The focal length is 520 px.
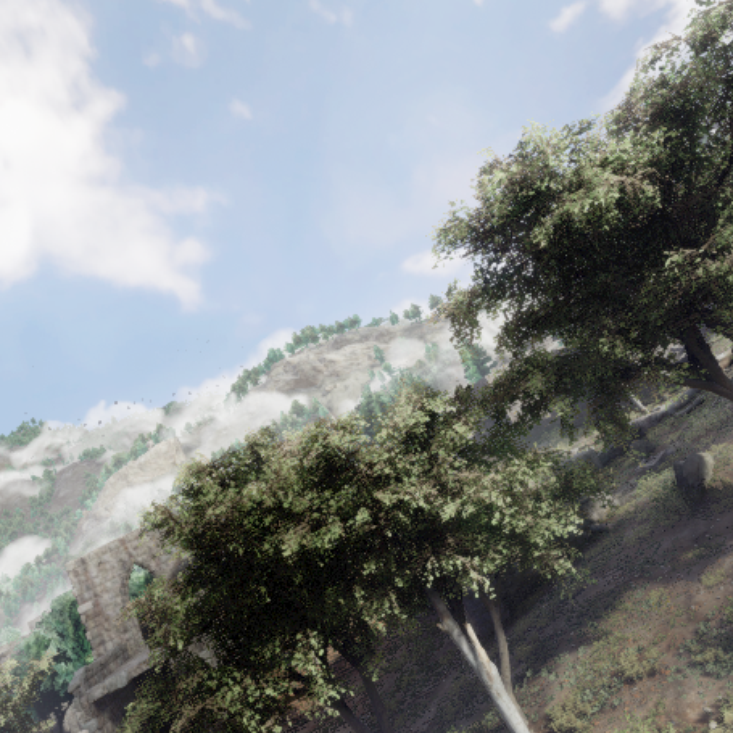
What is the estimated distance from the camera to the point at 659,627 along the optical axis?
13824 millimetres

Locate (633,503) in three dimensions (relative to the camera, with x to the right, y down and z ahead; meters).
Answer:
(10.22, 5.29, 21.90)

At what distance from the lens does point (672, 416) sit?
97.6 ft

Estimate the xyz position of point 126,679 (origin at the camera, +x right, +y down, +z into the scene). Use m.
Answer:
(-9.20, 11.78, 19.20)

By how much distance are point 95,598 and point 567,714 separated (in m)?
21.6

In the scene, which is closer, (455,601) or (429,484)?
(429,484)

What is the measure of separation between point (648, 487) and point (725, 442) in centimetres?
318

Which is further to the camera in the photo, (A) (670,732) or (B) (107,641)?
(B) (107,641)

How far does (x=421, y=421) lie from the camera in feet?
45.5

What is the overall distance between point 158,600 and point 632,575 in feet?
43.5

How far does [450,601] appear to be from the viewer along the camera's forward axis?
13.7m

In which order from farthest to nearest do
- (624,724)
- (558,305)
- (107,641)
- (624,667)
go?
(107,641) → (558,305) → (624,667) → (624,724)

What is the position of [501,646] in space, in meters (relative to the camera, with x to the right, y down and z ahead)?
(3.18, 6.86, 13.56)

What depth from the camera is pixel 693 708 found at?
11.2 meters

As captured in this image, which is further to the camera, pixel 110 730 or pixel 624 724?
pixel 110 730

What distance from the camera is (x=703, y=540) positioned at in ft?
53.2

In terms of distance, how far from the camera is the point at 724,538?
15551 mm

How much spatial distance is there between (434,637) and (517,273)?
17.0 metres

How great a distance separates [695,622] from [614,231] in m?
9.52

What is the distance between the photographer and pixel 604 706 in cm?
1228

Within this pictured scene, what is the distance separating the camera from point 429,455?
13919 mm

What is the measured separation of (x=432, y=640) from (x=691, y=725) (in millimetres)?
13771

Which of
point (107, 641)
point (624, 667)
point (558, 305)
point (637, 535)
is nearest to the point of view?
point (624, 667)
